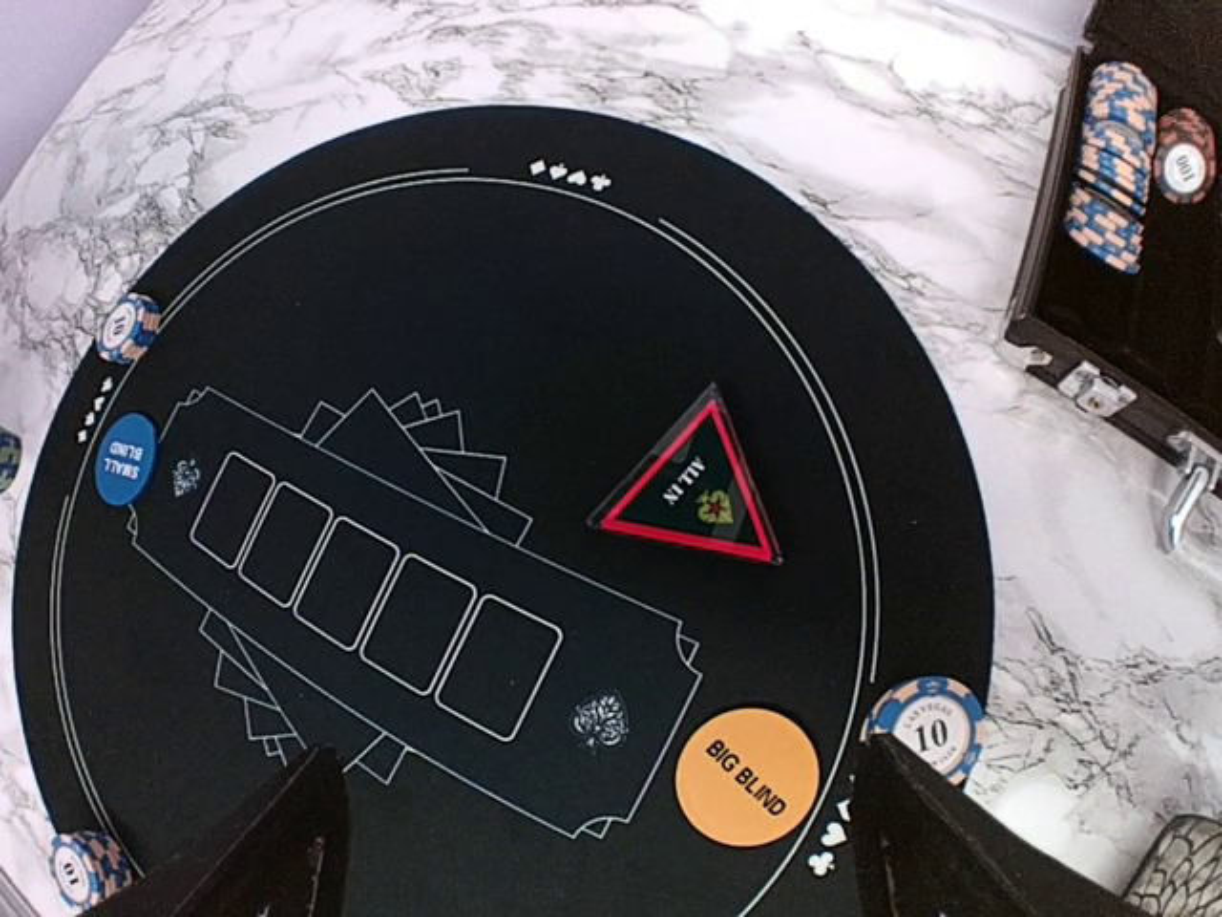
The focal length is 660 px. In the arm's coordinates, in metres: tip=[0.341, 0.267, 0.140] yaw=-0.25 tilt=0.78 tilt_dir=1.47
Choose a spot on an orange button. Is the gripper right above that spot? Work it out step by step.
Orange button: at (749, 765)
Spot straight below the gripper: (652, 720)
Gap right in the picture ≈ 0.033 m
Gap up in the picture ≈ -0.016 m
Picture right, in the arm's axes = (cos(yaw), sin(yaw)) = (cos(-0.25), sin(-0.25)) = (0.969, -0.247)
Picture up, in the arm's axes = (-sin(yaw), cos(yaw)) = (0.247, 0.969)
Move = gap right × picture right + gap up × picture up = 0.033 × (0.969, -0.247) + (-0.016) × (0.247, 0.969) = (0.028, -0.024) m
Goal = tip + move = (0.341, 0.267) + (0.028, -0.024) = (0.369, 0.243) m
Length of the move = √(0.028² + (-0.024)²) = 0.037 m
Lined up (within 0.02 m)? 0.037 ≥ 0.02, so no
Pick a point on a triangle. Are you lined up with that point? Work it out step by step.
Triangle: at (690, 495)
Spot straight below the gripper: (652, 720)
Gap right in the picture ≈ 0.016 m
Gap up in the picture ≈ 0.078 m
Picture right, in the arm's axes = (cos(yaw), sin(yaw)) = (cos(-0.25), sin(-0.25)) = (0.969, -0.247)
Picture up, in the arm's axes = (-sin(yaw), cos(yaw)) = (0.247, 0.969)
Move = gap right × picture right + gap up × picture up = 0.016 × (0.969, -0.247) + 0.078 × (0.247, 0.969) = (0.035, 0.072) m
Goal = tip + move = (0.341, 0.267) + (0.035, 0.072) = (0.376, 0.339) m
Length of the move = √(0.035² + 0.072²) = 0.080 m
Lined up (within 0.02 m)? 0.080 ≥ 0.02, so no
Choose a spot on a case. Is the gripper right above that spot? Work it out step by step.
Case: at (1127, 344)
Spot straight below the gripper: (652, 720)
Gap right in the picture ≈ 0.192 m
Gap up in the picture ≈ 0.118 m
Picture right, in the arm's axes = (cos(yaw), sin(yaw)) = (cos(-0.25), sin(-0.25)) = (0.969, -0.247)
Picture up, in the arm's axes = (-sin(yaw), cos(yaw)) = (0.247, 0.969)
Move = gap right × picture right + gap up × picture up = 0.192 × (0.969, -0.247) + 0.118 × (0.247, 0.969) = (0.215, 0.067) m
Goal = tip + move = (0.341, 0.267) + (0.215, 0.067) = (0.556, 0.334) m
Length of the move = √(0.215² + 0.067²) = 0.225 m
Lined up (within 0.02 m)? 0.225 ≥ 0.02, so no
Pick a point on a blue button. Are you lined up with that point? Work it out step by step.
Blue button: at (125, 467)
Spot straight below the gripper: (652, 720)
Gap right in the picture ≈ -0.260 m
Gap up in the picture ≈ 0.103 m
Picture right, in the arm's axes = (cos(yaw), sin(yaw)) = (cos(-0.25), sin(-0.25)) = (0.969, -0.247)
Picture up, in the arm's axes = (-sin(yaw), cos(yaw)) = (0.247, 0.969)
Move = gap right × picture right + gap up × picture up = -0.260 × (0.969, -0.247) + 0.103 × (0.247, 0.969) = (-0.226, 0.164) m
Goal = tip + move = (0.341, 0.267) + (-0.226, 0.164) = (0.115, 0.431) m
Length of the move = √((-0.226)² + 0.164²) = 0.279 m
Lined up (within 0.02 m)? 0.279 ≥ 0.02, so no
